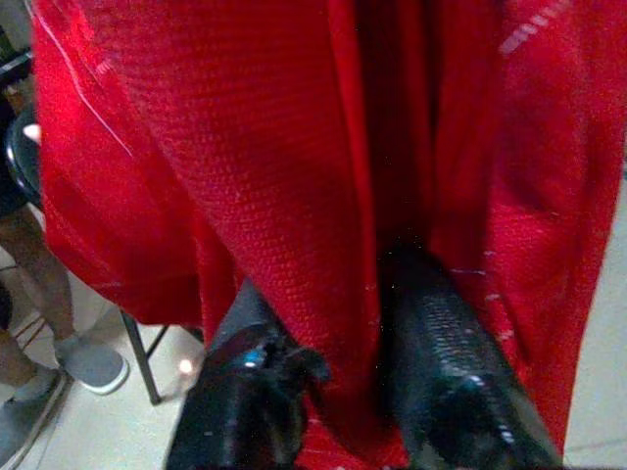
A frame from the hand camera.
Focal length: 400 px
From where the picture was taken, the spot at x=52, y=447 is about eight hundred ninety-seven millimetres away.
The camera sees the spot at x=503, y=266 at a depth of seventy-nine millimetres.
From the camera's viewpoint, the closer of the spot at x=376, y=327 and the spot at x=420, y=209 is the spot at x=376, y=327.
